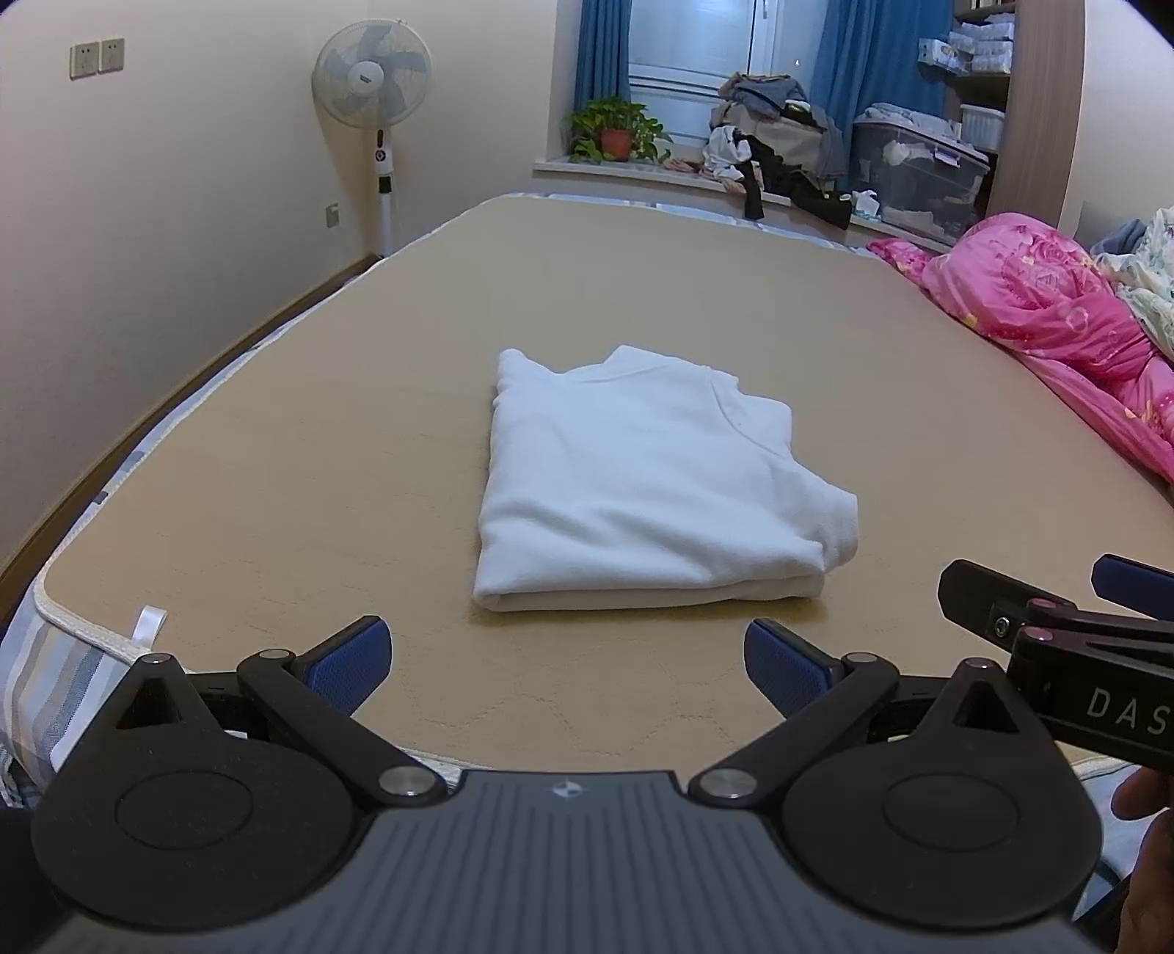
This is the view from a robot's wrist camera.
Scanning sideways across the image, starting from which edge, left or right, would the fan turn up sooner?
Left.

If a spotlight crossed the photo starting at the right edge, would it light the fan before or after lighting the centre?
After.

